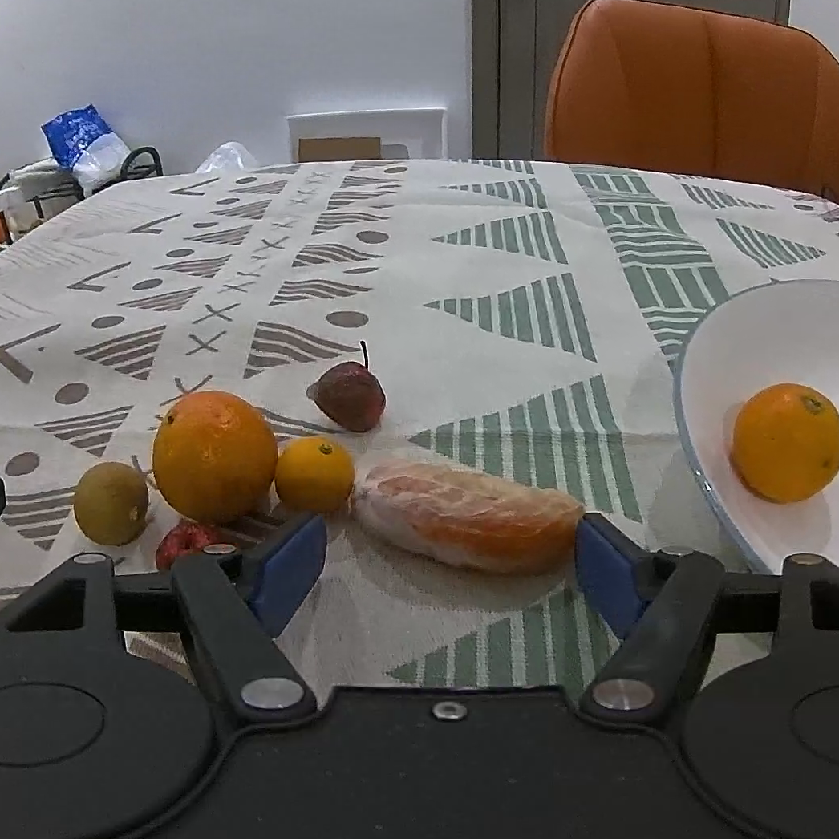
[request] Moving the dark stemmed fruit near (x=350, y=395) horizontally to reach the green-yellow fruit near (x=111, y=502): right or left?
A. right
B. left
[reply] B
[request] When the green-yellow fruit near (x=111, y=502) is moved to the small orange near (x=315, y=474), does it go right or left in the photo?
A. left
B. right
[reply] B
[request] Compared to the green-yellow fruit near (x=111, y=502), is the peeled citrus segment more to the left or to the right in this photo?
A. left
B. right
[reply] B
